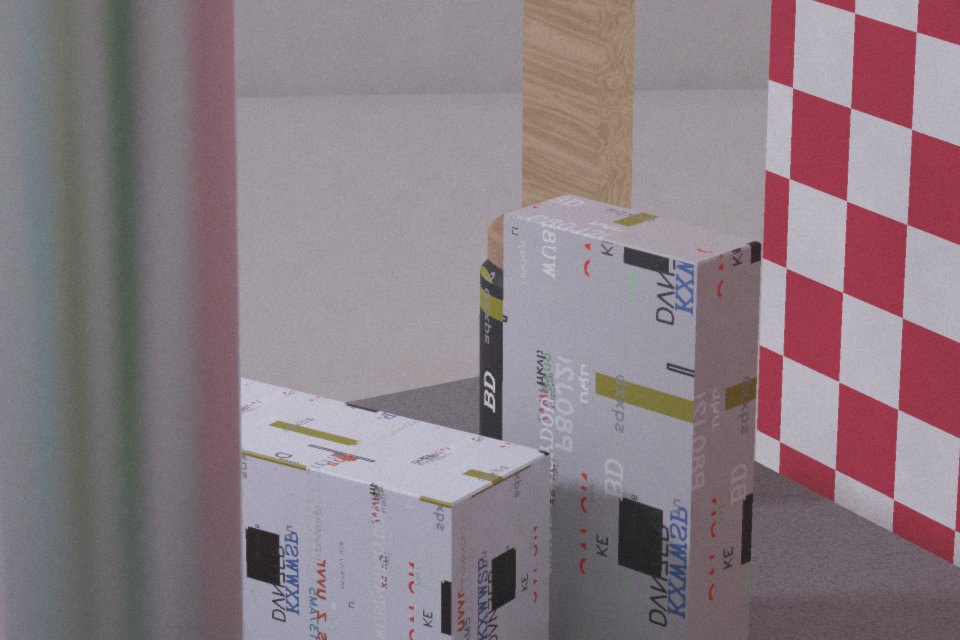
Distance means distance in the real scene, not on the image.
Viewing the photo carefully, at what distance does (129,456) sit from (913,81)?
31.99 inches

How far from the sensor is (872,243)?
1488 mm

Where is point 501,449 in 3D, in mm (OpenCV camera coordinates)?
(8, 48, 1132)

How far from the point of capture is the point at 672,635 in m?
1.136

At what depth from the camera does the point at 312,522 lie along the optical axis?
1120mm

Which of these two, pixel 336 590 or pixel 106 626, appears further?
pixel 336 590

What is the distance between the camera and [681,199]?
13.633ft

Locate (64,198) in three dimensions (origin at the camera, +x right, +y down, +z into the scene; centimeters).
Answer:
(-9.1, -2.7, 67.3)

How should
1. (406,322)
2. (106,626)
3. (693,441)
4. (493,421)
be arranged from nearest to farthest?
1. (106,626)
2. (693,441)
3. (493,421)
4. (406,322)

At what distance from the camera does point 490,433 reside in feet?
4.333

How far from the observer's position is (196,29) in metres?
0.671

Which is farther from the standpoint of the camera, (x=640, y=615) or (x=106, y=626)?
(x=640, y=615)

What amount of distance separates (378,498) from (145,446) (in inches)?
16.11

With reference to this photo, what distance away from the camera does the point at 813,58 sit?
4.938ft

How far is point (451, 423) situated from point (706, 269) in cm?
34.8

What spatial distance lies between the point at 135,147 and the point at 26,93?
0.026 meters

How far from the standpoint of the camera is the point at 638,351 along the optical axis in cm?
111.5

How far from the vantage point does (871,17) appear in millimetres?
1460

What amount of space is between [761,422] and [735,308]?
492 millimetres

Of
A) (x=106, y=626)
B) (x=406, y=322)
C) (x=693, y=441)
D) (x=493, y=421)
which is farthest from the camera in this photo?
(x=406, y=322)

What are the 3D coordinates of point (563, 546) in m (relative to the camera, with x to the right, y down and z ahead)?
(0.032, 0.086, 1.164)

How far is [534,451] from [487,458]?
0.019 meters

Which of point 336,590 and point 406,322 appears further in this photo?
point 406,322
